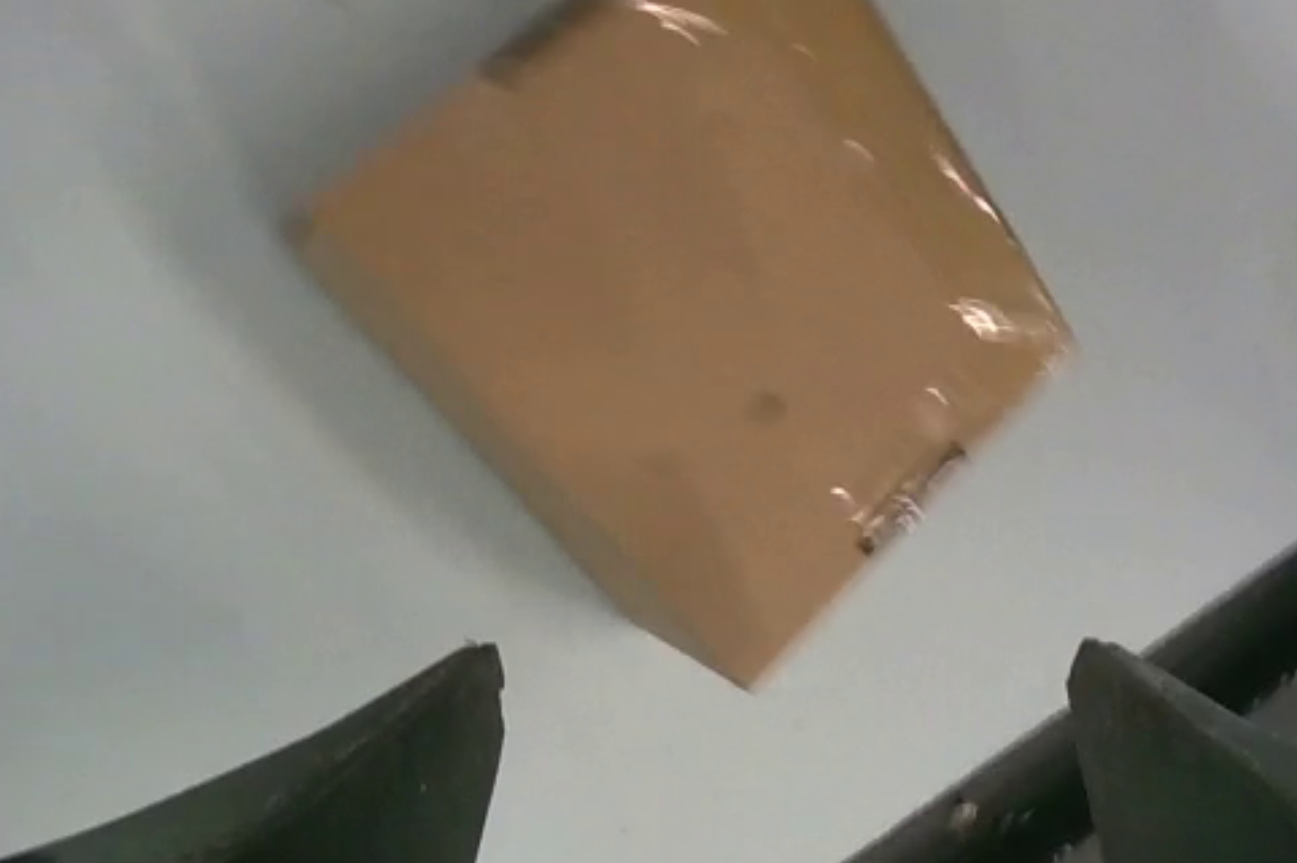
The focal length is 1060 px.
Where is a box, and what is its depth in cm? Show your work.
Pixel: (688, 257)
Edges: (516, 40), (929, 492)
Span in the image = √((929 - 516)² + (492 - 40)²) = 612 px
Physical span ≈ 11.0 cm
Depth = focal length × physical span / span in the image = 1060 × 11.0 / 612 = 19.1 cm
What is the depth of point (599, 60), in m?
0.173
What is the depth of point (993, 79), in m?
0.278
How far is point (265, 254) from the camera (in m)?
0.205
